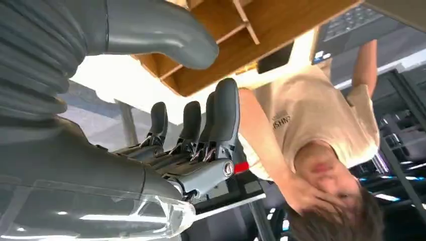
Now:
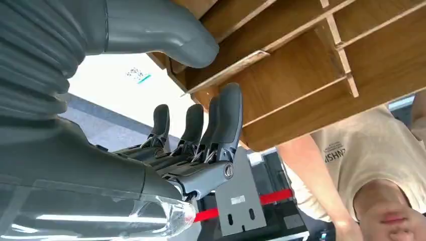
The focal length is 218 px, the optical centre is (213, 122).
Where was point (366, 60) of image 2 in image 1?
[267, 15]
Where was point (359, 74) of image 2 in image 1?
[261, 26]
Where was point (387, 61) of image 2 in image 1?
[280, 15]
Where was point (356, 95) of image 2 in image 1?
[257, 42]
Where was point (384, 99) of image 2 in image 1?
[277, 43]
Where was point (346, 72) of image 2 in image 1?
[243, 20]
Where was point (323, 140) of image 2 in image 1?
[271, 109]
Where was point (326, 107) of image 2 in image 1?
[238, 55]
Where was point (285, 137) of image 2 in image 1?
[207, 82]
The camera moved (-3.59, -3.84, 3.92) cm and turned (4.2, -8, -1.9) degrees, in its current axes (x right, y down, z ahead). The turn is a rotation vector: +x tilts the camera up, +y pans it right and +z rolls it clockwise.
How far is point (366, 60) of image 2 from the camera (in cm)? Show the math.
Same point in image 1: (267, 15)
Lens distortion: small
With the camera's turn undone = (267, 15) rotated by (-4.2, 8, 1.9) degrees = (302, 32)
Parallax in x = 302 - 366 = -64 px
Pixels from centre = 302 - 213 = 89 px
Depth = (focal length * move right - pixels from centre * move ahead) / parallax = (218 * (-3.59) - 89 * 3.92) / (-64) = (-782.62 - 348.88) / (-64) = -1131.5 / (-64) = 17.7 cm
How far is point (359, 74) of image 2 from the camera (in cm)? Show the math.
Same point in image 1: (261, 26)
Lens distortion: small
With the camera's turn undone = (261, 26) rotated by (-4.2, 8, 1.9) degrees = (295, 43)
Parallax in x = 295 - 359 = -64 px
Pixels from centre = 295 - 213 = 82 px
Depth = (focal length * move right - pixels from centre * move ahead) / parallax = (218 * (-3.59) - 82 * 3.92) / (-64) = (-782.62 - 321.44) / (-64) = -1104.06 / (-64) = 17.3 cm
